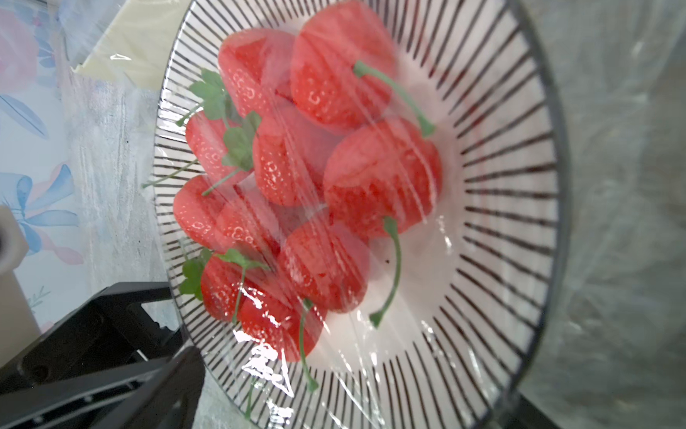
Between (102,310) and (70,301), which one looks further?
(70,301)

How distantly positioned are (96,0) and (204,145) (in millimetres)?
134

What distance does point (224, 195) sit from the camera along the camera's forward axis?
0.123 m

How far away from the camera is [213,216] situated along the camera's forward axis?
0.408 ft

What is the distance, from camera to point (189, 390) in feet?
0.285

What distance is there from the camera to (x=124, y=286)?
0.170m

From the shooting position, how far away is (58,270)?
0.470 metres

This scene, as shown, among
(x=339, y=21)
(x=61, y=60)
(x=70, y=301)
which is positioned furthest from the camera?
(x=70, y=301)

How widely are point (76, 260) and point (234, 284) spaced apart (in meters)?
0.611

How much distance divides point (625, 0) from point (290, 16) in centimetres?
12.5

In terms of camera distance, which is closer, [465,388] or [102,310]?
[465,388]

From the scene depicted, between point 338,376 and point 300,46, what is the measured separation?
0.138 meters

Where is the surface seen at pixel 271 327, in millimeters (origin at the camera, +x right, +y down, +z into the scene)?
(-32, 47, 116)

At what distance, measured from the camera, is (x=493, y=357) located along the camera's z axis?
0.308 ft

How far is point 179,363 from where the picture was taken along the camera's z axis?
0.082 m

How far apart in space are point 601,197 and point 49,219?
0.739 m

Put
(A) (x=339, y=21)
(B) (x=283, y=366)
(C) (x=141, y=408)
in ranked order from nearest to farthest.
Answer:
(C) (x=141, y=408) < (A) (x=339, y=21) < (B) (x=283, y=366)

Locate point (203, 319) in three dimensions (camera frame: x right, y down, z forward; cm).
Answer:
(-8.6, 6.0, 15.7)

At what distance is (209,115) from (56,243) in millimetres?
596

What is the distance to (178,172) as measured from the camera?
0.163m

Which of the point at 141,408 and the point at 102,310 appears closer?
the point at 141,408

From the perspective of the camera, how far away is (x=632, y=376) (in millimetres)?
86

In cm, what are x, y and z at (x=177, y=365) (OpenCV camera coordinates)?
(-5.3, 4.5, 8.1)
